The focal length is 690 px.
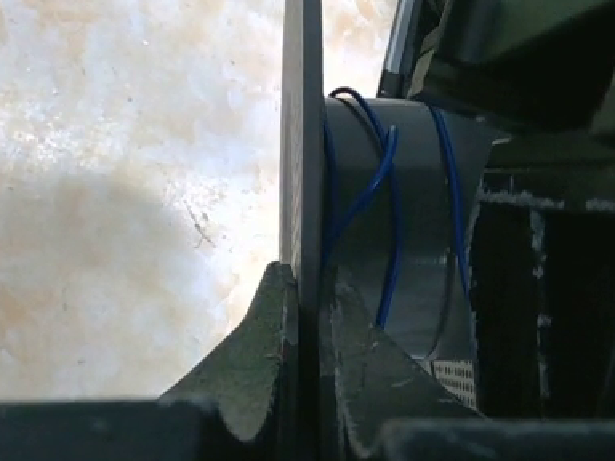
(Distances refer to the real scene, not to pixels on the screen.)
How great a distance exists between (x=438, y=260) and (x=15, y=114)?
26.7 centimetres

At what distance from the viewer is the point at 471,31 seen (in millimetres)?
98

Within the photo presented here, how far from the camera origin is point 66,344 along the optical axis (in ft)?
1.158

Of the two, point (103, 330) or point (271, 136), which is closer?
point (103, 330)

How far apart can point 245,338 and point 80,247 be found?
283 millimetres

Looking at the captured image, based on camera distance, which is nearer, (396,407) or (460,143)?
(396,407)

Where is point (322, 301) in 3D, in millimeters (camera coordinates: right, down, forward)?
(3, 12, 119)

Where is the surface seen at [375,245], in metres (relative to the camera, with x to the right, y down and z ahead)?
(0.016, 0.003, 0.166)

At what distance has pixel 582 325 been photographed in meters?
0.095

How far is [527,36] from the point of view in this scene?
85mm

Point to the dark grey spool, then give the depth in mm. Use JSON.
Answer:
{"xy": [303, 45], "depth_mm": 123}

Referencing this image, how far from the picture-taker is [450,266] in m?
0.171

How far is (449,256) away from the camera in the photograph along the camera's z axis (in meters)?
0.171

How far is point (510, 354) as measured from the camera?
11.0cm

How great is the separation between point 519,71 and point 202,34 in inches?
13.56

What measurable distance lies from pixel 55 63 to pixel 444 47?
31.5 centimetres

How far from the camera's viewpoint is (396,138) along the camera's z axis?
171 millimetres

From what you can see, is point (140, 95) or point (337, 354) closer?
point (337, 354)
